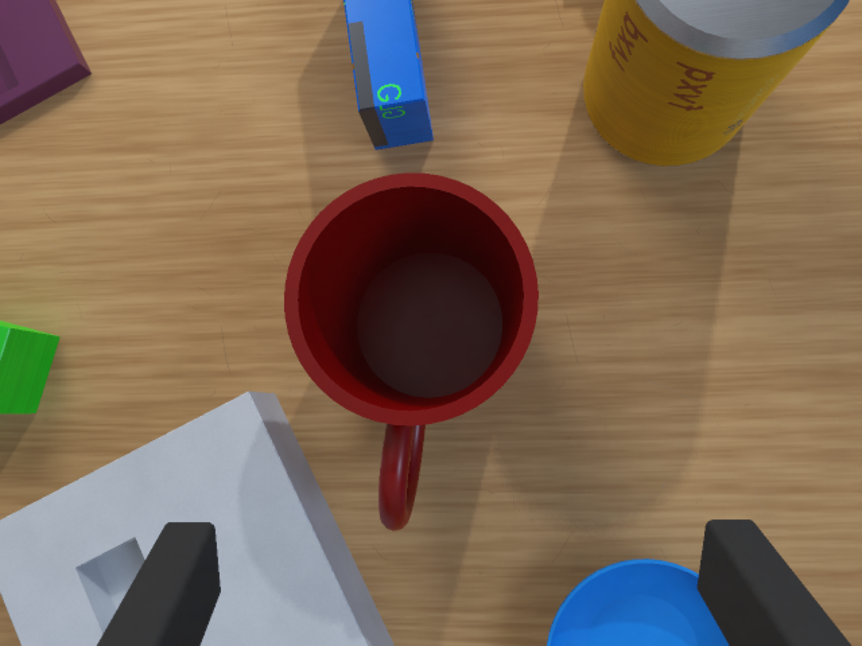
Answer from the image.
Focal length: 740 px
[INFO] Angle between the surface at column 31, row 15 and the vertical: 90°
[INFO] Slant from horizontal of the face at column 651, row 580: 30°
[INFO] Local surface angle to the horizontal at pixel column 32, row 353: 90°
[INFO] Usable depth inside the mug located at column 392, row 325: 8.0 centimetres
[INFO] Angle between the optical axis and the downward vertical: 8°
